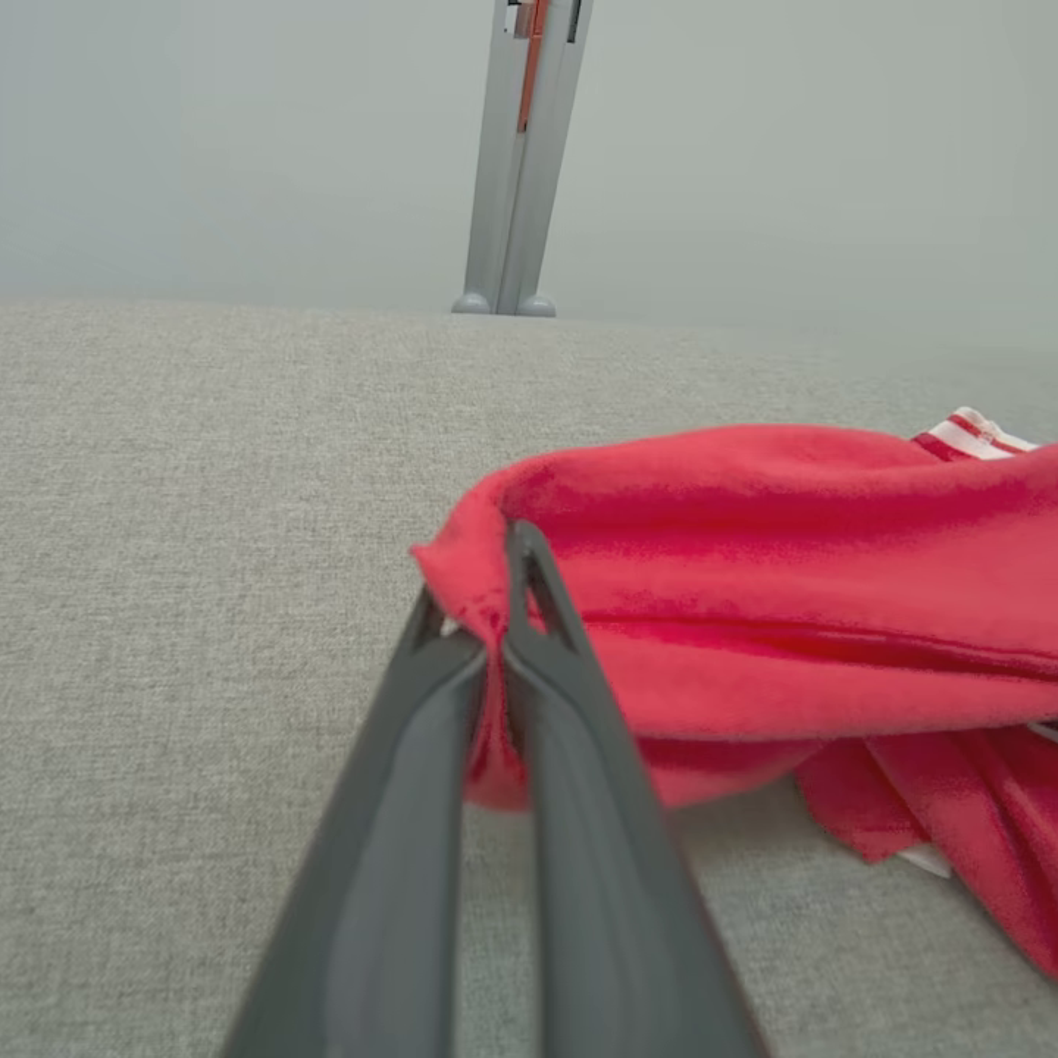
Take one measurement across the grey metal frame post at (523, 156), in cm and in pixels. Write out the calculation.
True span ≈ 7.7 cm
Edge pixels: (479, 151), (562, 161)
Span in pixels = sqrt((562 - 479)^2 + (161 - 151)^2) = 84 px
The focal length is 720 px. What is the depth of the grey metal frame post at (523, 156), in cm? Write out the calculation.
Distance = focal length * true span / span in pixels = 720 * 7.7 / 84 = 66.0 cm
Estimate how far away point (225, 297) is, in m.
0.68
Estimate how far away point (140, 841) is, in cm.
15.0
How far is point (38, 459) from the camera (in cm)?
24.1
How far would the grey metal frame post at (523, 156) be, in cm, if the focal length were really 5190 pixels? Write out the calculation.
Distance = focal length * true span / span in pixels = 5190 * 7.7 / 84 = 475.8 cm
